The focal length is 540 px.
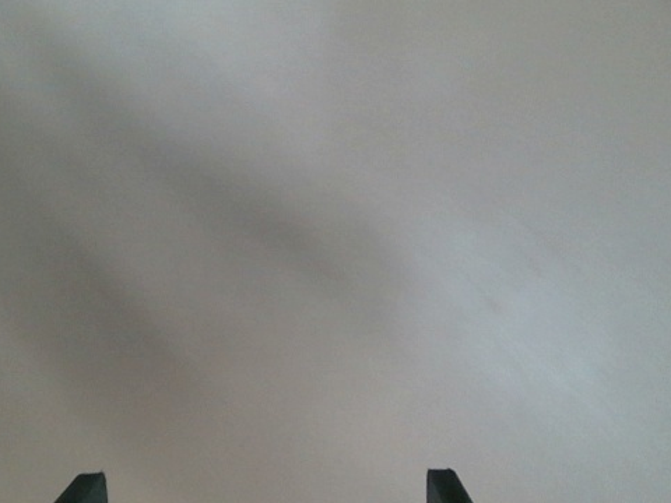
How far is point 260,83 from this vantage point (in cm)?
48.6

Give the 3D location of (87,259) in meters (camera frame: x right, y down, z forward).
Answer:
(-0.241, 0.007, 0.511)

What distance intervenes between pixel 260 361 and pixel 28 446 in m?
0.265

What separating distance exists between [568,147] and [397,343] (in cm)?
21.4

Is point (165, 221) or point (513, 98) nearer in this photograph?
point (513, 98)

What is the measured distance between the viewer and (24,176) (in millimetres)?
518

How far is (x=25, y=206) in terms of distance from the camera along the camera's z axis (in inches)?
20.39

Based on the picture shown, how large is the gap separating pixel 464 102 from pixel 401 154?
6.6 cm

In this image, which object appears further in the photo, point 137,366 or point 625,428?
point 137,366

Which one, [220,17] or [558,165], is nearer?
[558,165]

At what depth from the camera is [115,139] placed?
0.505 meters

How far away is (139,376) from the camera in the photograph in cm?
50.6

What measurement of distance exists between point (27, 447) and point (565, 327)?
1.733 ft

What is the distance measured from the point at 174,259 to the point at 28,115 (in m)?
0.205

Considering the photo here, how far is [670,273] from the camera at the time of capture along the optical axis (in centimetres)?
44.7

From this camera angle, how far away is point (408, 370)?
47.4cm

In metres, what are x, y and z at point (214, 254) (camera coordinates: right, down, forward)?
(-0.112, 0.003, 0.495)

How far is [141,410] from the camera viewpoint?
50.6 cm

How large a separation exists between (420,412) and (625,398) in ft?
0.553

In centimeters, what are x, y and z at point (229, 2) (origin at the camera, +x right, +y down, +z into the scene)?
(-9.5, -22.2, 48.9)

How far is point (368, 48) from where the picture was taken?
47.4 centimetres
